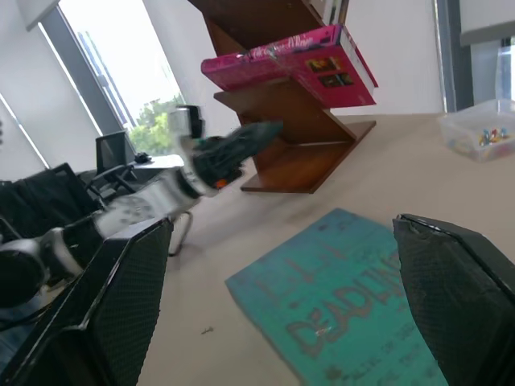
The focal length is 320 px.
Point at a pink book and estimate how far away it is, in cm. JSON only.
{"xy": [323, 58], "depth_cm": 40.4}
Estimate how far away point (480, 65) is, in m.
0.749
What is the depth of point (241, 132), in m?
0.354
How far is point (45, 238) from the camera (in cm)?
37.4
